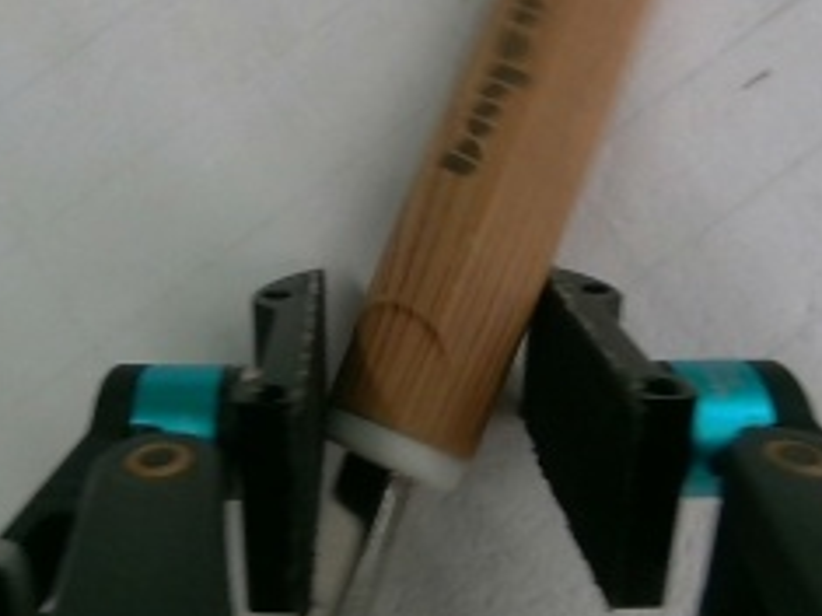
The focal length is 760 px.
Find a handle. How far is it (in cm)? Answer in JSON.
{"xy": [501, 148], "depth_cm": 8.3}
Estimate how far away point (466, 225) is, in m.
0.081
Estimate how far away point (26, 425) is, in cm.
11.0
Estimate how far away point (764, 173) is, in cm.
10.7
